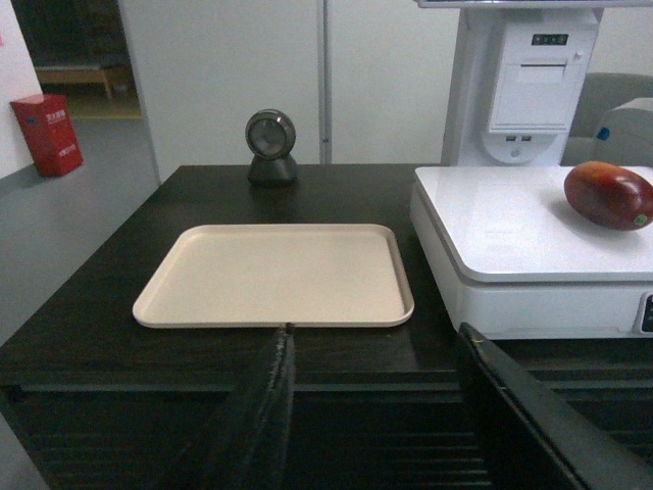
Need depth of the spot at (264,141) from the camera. Looks like 761 millimetres.
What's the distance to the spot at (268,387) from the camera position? Around 79 millimetres.
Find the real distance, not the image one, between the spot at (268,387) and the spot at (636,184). Estimated: 449 millimetres.
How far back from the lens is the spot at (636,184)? Approximately 397 millimetres.
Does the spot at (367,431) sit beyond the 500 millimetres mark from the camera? No.
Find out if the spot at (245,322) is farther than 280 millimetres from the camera Yes.
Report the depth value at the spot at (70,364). Around 389 millimetres.
